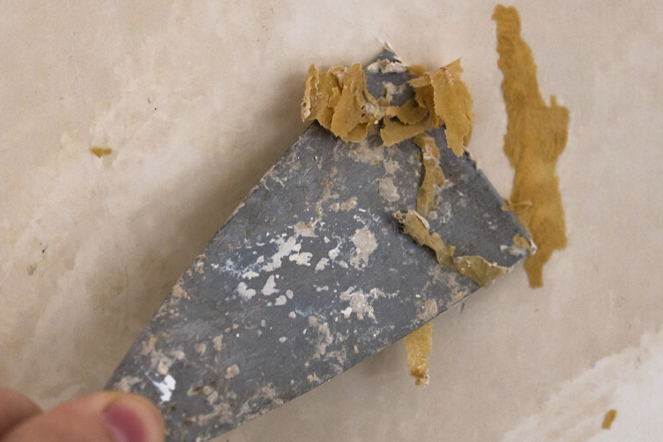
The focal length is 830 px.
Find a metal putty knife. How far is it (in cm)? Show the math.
Pixel: (312, 278)
Opposite edges: (150, 400), (468, 155)
Size in pixels = √((468 - 150)² + (400 - 155)²) = 401 px
True size ≈ 10.5 cm
Distance from the camera = focal length · true size / size in pixels = 830 · 10.5 / 401 = 21.7 cm
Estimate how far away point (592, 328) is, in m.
0.25
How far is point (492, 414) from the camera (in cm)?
24.5
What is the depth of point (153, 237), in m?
0.23
